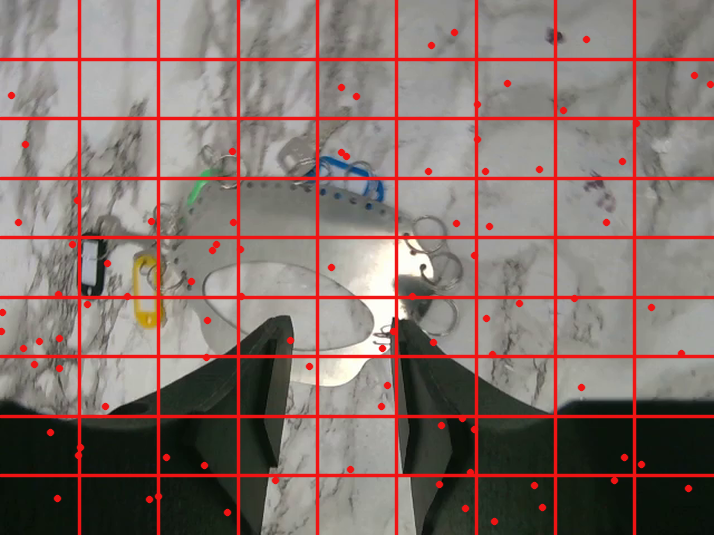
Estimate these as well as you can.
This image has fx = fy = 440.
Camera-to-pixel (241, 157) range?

27.5 cm.

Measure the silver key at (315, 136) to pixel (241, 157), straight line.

5.1 cm.

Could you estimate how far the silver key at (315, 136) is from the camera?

26.1 cm.

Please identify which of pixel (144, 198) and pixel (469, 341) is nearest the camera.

Pixel (469, 341).

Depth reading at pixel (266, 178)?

26.6 cm.

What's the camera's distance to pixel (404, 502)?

24.8 cm.

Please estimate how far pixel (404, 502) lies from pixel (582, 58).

25.7 cm.

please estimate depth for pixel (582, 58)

22.1 cm.

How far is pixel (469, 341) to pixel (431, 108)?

13.0 cm.

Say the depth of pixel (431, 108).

24.2 cm.

